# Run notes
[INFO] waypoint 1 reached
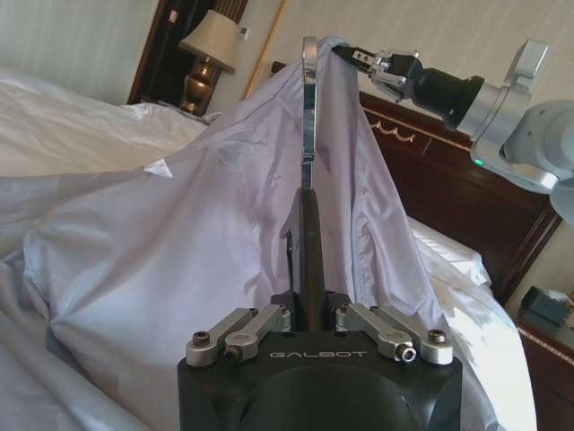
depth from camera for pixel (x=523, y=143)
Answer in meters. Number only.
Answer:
0.4
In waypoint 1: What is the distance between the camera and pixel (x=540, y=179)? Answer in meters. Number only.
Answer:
0.4
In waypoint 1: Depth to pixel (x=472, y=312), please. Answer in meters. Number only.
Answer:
0.8
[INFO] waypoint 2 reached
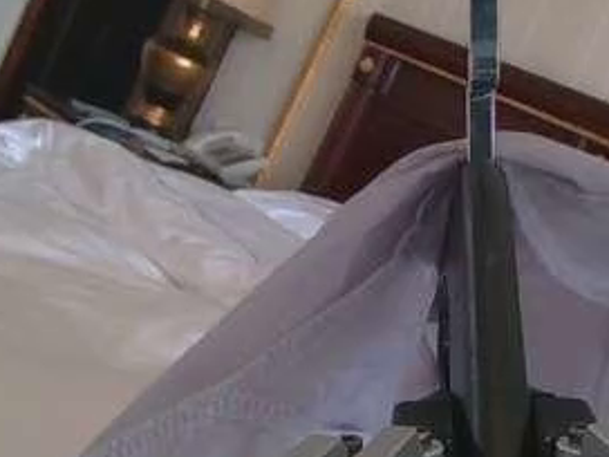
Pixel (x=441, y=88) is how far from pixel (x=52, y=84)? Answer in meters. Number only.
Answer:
2.1
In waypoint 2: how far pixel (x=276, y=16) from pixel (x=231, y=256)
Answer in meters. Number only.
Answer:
1.7
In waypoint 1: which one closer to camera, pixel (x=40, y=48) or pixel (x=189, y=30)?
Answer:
pixel (x=40, y=48)
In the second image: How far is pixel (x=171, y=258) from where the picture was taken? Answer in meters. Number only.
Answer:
1.3
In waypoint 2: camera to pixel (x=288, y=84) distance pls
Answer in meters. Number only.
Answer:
2.8
